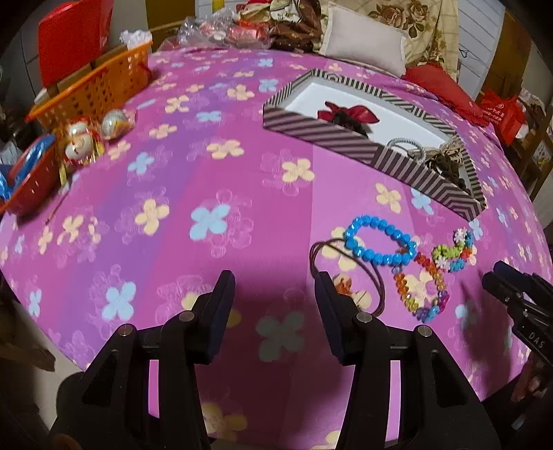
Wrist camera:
> The elastic located at (x=345, y=273) — depth? Answer in cm. Digits only.
16.5
> Distance of the spot at pixel (x=218, y=95) from the lens? Answer in cm. Digits only.
30.1
> Now find how far the spot at pixel (x=218, y=95) is from the elastic located at (x=345, y=273). Answer in cm. Digits only.
32.9
> I'd like the distance from the camera to the spot at pixel (x=304, y=151). Answer in cm. Digits only.
24.0
> If you stretched a string from the spot at pixel (x=302, y=331) straight to the spot at pixel (x=304, y=151), how long would it be? Answer in cm. Digits only.
19.3
> Of the spot at pixel (x=178, y=102) and the spot at pixel (x=191, y=276), which is a longer way from the camera?
spot at pixel (x=178, y=102)
